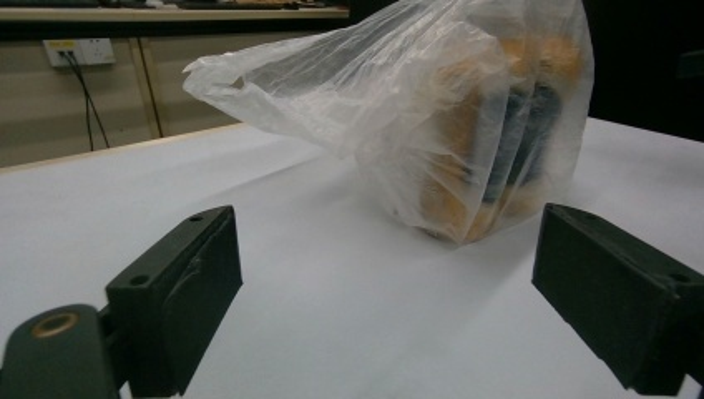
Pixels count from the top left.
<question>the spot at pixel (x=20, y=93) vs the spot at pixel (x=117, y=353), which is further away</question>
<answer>the spot at pixel (x=20, y=93)</answer>
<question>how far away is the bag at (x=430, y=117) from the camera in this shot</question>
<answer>0.210 m</answer>
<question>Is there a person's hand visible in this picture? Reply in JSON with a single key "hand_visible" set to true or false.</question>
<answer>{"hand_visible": false}</answer>
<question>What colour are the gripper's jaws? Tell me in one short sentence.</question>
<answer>The gripper's jaws are black.</answer>
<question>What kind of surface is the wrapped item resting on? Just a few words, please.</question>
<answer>A flat white tabletop</answer>
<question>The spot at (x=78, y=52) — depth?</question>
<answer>1.132 m</answer>
